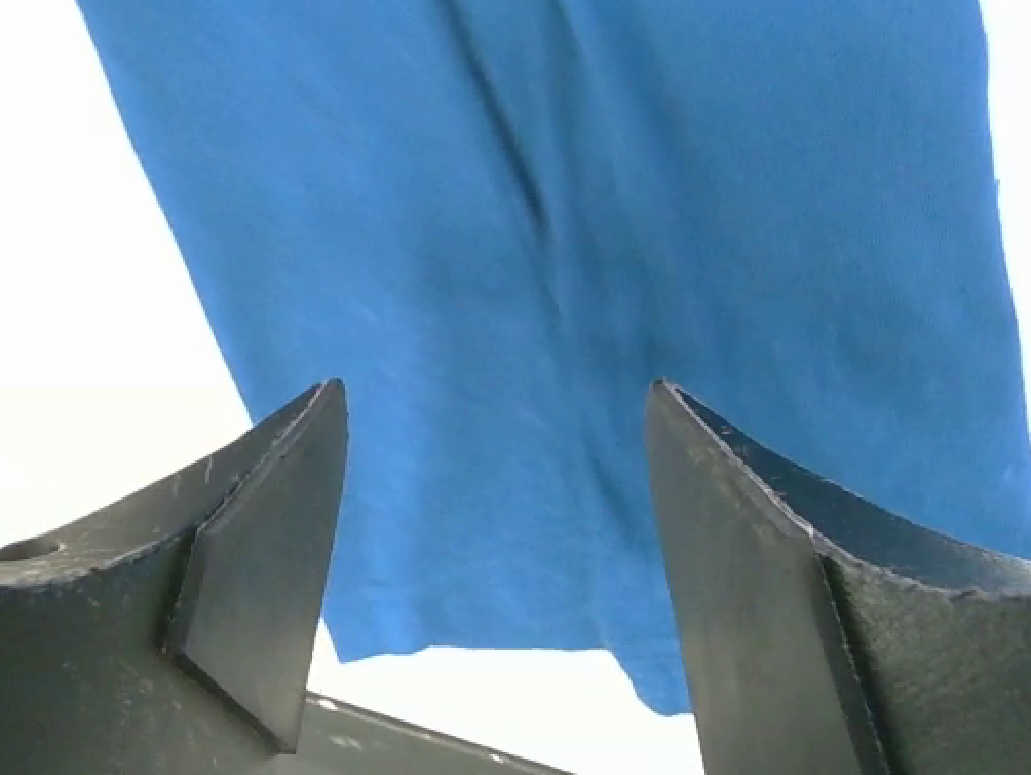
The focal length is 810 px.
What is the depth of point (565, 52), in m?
0.19
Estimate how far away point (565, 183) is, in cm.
20.0
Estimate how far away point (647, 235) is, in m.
0.20
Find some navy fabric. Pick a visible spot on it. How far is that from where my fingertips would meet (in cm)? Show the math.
Where the fingertips would meet: at (493, 404), depth ≈ 14.9 cm
Navy fabric: at (532, 109), depth ≈ 19.8 cm
Forward = object depth - fingertip depth = 19.8 - 14.9 = 4.9 cm
Right of the fingertips ≈ 0.9 cm
Down from the fingertips ≈ -6.6 cm
Total distance = sqrt(forward^2 + right^2 + down^2) = sqrt(4.9^2 + 0.9^2 + (-6.6)^2) = 8.3 cm
